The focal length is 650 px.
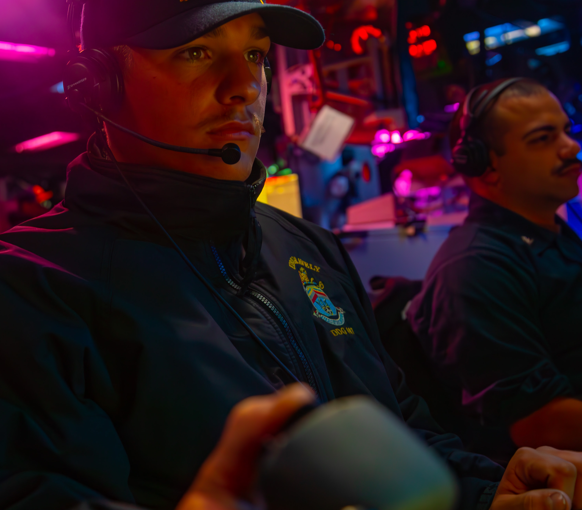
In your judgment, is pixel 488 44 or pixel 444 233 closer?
pixel 444 233

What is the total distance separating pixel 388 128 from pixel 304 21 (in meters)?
2.33

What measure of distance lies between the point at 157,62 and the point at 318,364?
54cm

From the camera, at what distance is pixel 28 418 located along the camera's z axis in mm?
751

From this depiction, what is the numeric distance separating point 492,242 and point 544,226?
1.13 ft

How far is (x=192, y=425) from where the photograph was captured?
87 cm

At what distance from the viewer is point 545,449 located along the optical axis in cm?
98

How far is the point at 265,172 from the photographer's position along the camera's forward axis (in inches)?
48.1

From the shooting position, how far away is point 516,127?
236cm

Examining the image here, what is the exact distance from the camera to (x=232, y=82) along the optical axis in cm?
106

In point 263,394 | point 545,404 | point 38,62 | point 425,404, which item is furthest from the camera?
point 38,62

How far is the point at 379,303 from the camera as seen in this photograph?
223 centimetres

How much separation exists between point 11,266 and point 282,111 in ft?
8.75

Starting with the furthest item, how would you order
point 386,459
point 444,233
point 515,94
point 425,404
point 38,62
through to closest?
1. point 38,62
2. point 444,233
3. point 515,94
4. point 425,404
5. point 386,459

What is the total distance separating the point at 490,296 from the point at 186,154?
4.20 ft

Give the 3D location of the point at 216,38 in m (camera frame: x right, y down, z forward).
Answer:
(-0.12, -0.35, 1.07)

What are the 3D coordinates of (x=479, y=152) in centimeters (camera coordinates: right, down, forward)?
(69, -37, 236)

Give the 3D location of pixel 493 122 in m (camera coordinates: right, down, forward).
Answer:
(0.75, -0.49, 2.41)

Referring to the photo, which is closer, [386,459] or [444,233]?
[386,459]

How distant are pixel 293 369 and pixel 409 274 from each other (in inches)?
80.5

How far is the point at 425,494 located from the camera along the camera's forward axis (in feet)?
1.03

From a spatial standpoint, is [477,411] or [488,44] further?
[488,44]

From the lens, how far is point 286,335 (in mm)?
1041
